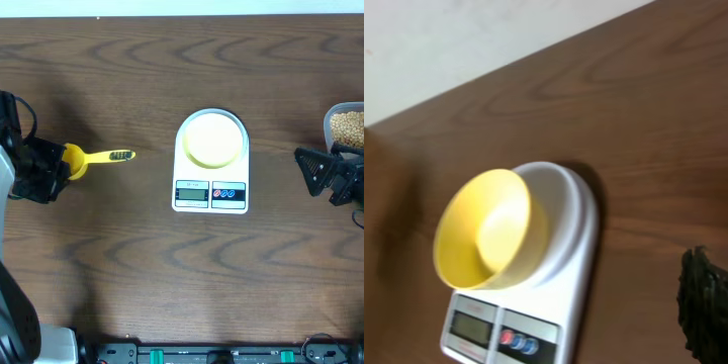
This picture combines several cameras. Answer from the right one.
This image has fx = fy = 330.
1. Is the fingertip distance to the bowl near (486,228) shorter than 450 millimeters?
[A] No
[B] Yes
[B] Yes
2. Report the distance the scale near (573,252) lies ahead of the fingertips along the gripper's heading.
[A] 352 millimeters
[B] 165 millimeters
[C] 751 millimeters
[B] 165 millimeters
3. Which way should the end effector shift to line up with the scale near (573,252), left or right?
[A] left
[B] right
[B] right
